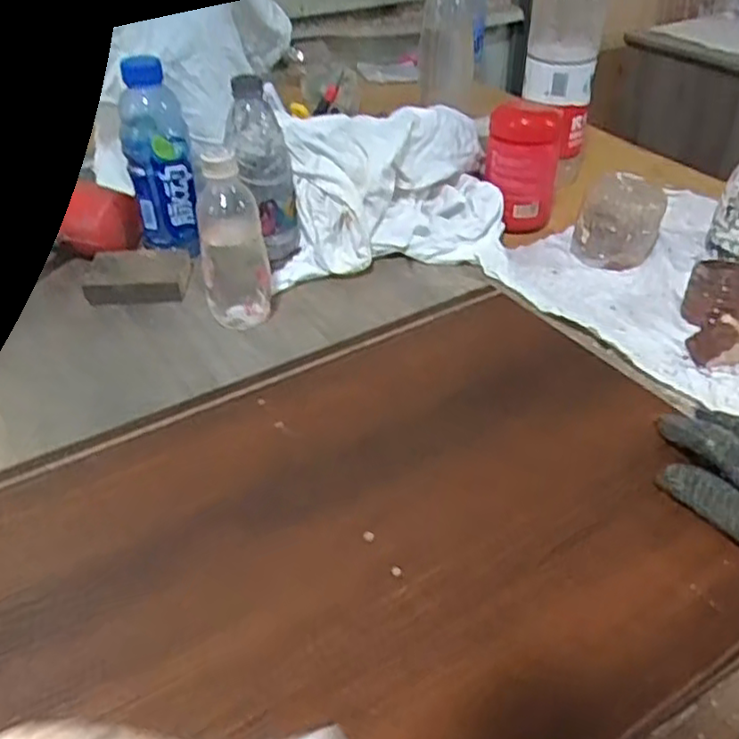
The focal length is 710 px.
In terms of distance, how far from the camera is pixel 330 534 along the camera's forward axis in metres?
0.465

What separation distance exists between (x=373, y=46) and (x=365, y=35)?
0.133 ft

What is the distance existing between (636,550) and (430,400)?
0.185 meters

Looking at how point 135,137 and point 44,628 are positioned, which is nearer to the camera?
point 44,628

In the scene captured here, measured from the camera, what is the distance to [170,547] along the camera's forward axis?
454 mm

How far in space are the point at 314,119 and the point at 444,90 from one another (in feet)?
0.876

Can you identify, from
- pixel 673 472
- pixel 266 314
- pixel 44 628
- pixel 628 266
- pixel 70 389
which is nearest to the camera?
pixel 44 628

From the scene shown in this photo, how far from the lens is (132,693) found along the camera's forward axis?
386mm

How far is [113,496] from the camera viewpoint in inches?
19.10

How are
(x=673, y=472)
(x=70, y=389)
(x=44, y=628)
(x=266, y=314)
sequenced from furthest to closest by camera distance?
(x=266, y=314)
(x=70, y=389)
(x=673, y=472)
(x=44, y=628)

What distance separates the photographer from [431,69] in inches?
41.90

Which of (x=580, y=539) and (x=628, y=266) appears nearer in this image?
(x=580, y=539)

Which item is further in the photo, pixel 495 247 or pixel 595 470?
pixel 495 247

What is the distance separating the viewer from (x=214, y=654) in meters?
0.402

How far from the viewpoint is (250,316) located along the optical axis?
69.8cm

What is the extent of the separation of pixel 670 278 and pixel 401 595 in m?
0.517

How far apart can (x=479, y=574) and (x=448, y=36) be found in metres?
0.826

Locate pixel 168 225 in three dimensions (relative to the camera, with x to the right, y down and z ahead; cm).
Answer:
(-22.6, -16.3, 79.8)

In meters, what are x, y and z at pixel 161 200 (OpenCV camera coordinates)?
(-0.230, -0.188, 0.786)

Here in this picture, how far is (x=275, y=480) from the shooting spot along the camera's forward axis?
506 mm

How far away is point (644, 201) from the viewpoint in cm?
78.8

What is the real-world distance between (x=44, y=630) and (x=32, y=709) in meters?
0.048

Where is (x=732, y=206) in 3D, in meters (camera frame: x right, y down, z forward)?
(0.389, -0.175, 0.758)
